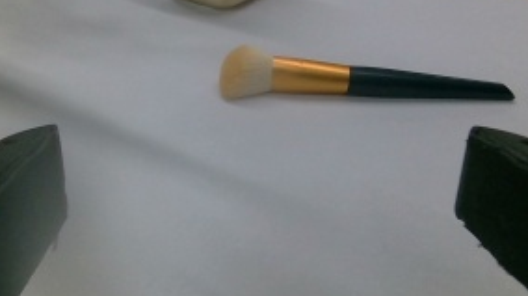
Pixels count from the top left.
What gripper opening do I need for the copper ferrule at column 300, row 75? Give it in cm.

Approx. 1.9 centimetres

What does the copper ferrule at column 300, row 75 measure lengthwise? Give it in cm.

Approx. 4.6 centimetres

